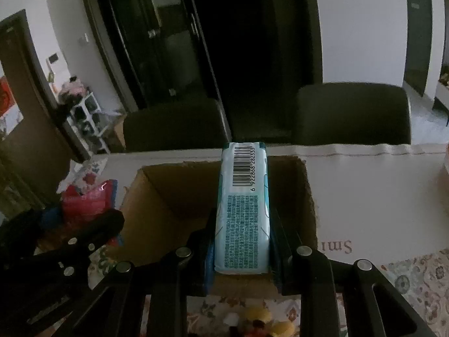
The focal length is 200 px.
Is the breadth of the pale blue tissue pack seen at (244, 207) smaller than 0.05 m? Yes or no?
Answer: Yes
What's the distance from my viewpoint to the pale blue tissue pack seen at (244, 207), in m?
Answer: Approximately 0.096 m
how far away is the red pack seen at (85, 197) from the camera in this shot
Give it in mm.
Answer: Approximately 123 mm
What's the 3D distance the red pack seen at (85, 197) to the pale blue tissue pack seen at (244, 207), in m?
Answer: Approximately 0.128 m
